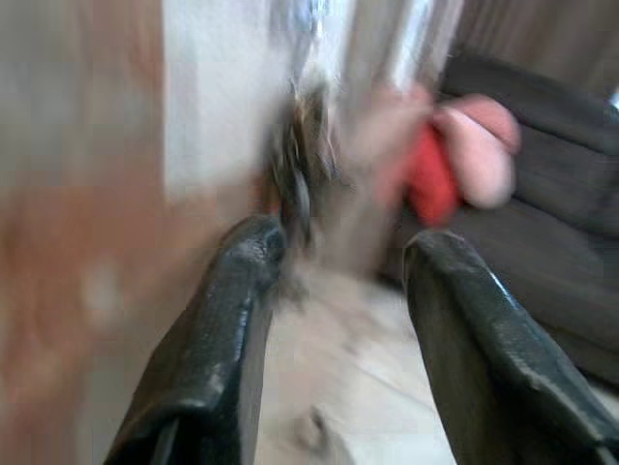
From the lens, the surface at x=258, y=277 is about 7.1 cm away.
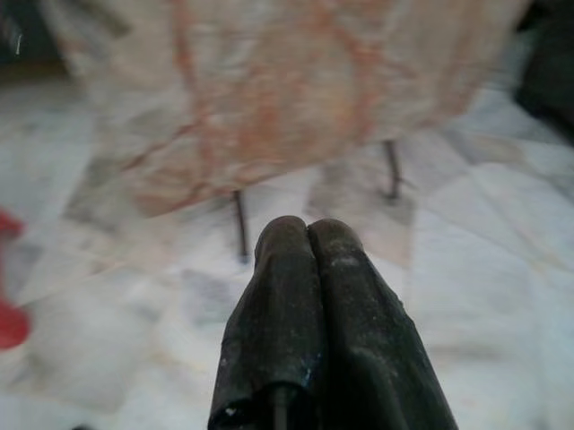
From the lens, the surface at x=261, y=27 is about 51.8 cm away.
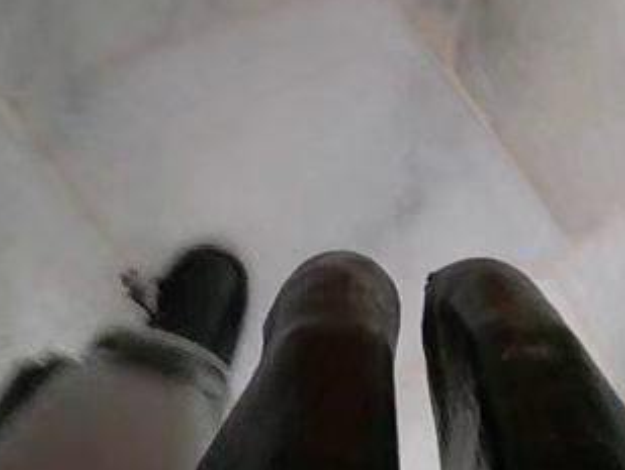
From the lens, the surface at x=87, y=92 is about 63.2 cm away.
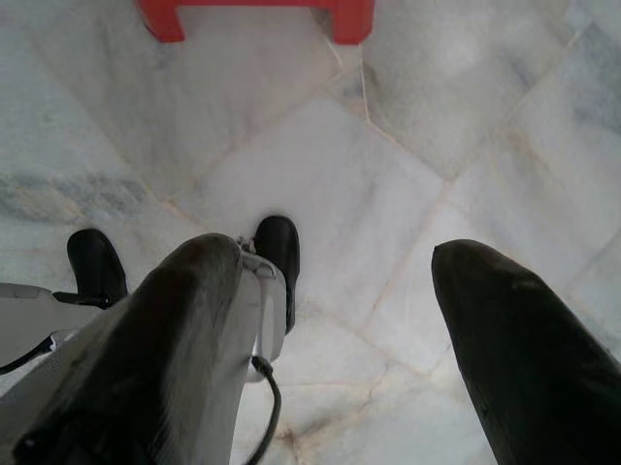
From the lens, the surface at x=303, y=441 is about 69.2 cm away.
